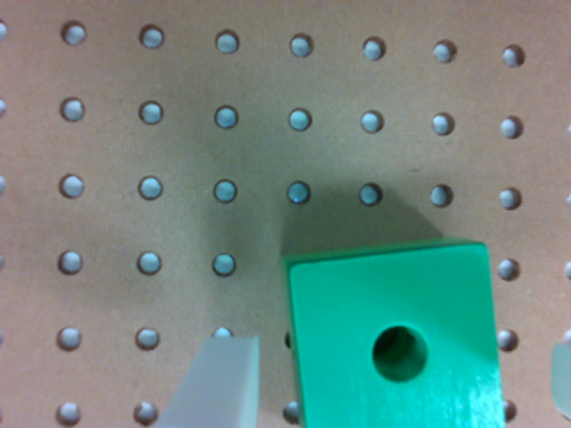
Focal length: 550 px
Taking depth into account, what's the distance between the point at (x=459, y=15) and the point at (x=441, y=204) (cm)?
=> approx 6.7 centimetres
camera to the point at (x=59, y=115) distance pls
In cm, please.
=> 18.2 centimetres from the camera.
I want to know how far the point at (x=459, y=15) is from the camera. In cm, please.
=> It's roughly 19.4 centimetres from the lens.
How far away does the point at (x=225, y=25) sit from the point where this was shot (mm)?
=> 186 millimetres.
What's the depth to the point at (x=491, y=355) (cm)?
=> Maybe 16.4 centimetres.
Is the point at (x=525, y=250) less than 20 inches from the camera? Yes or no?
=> yes
